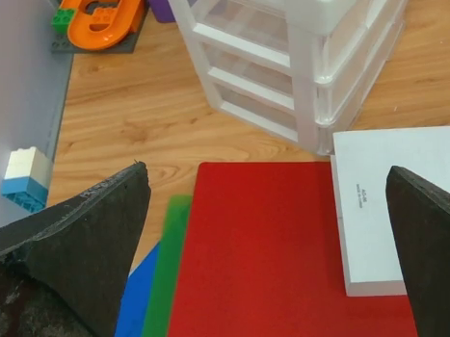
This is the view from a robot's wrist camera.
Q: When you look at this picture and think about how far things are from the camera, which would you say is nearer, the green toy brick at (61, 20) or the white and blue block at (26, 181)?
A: The white and blue block
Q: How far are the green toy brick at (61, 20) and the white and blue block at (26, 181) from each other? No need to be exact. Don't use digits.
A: Two hundred fifty-three millimetres
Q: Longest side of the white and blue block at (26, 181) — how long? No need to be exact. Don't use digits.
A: Seventy-two millimetres
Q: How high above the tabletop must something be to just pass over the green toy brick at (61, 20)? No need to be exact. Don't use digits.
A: Thirty-one millimetres
